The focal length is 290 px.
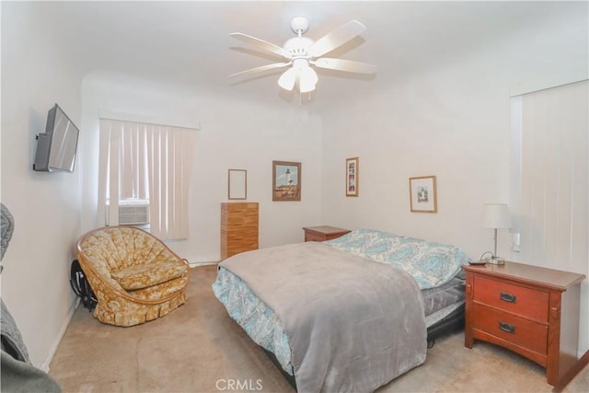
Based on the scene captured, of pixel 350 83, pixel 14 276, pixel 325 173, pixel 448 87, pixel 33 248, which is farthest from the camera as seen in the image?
pixel 325 173

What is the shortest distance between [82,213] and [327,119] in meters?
3.88

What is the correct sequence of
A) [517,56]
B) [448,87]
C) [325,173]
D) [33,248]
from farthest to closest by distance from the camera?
1. [325,173]
2. [448,87]
3. [517,56]
4. [33,248]

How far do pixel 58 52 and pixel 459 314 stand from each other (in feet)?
13.4

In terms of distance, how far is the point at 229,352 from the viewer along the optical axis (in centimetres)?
216

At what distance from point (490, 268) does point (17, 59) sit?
3411mm

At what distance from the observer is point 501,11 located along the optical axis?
7.01 ft

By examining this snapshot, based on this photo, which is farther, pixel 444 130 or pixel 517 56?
pixel 444 130

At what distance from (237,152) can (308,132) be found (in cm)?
136

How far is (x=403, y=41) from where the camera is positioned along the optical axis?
258 cm

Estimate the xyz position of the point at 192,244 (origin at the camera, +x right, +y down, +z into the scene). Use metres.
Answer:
(-1.52, 0.72, 4.29)

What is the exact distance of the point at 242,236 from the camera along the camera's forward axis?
4254 millimetres

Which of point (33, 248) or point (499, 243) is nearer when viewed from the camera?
point (33, 248)

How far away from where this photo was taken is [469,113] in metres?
2.91

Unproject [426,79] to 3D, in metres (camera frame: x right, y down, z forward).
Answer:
(1.51, -1.34, 3.28)

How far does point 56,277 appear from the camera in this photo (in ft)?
7.64

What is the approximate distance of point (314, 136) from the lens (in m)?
5.19

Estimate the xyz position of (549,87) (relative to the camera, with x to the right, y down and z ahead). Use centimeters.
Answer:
(207, -88, 232)

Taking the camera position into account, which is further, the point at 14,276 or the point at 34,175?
the point at 34,175

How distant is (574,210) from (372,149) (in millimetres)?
2282

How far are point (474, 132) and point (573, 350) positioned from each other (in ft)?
6.30

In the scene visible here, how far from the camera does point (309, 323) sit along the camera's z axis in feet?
5.32

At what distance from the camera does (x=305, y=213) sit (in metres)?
5.16
